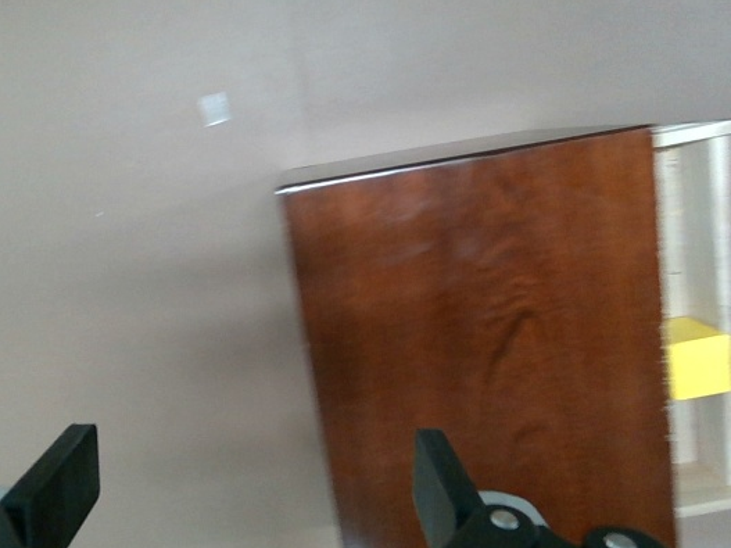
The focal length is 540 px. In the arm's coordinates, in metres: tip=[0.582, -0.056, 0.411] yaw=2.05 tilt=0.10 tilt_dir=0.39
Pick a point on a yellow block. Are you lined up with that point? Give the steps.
Yellow block: pixel (698, 351)
Spot straight below the gripper: (285, 220)
Offset right in the image ≈ 0.333 m
Offset up in the image ≈ -0.085 m
Image right, in the arm's axes = (cos(yaw), sin(yaw)) = (cos(2.05), sin(2.05)) = (-0.461, 0.887)
Image up, in the arm's axes = (-sin(yaw), cos(yaw)) = (-0.887, -0.461)
Move = offset right × image right + offset up × image up = 0.333 × (-0.461, 0.887) + (-0.085) × (-0.887, -0.461) = (-0.078, 0.335) m
New position = tip + move = (0.582, -0.056) + (-0.078, 0.335) = (0.504, 0.279) m
Distance to move = √((-0.078)² + 0.335²) = 0.344 m
Lined up (within 0.02 m)? 0.344 ≥ 0.02, so no
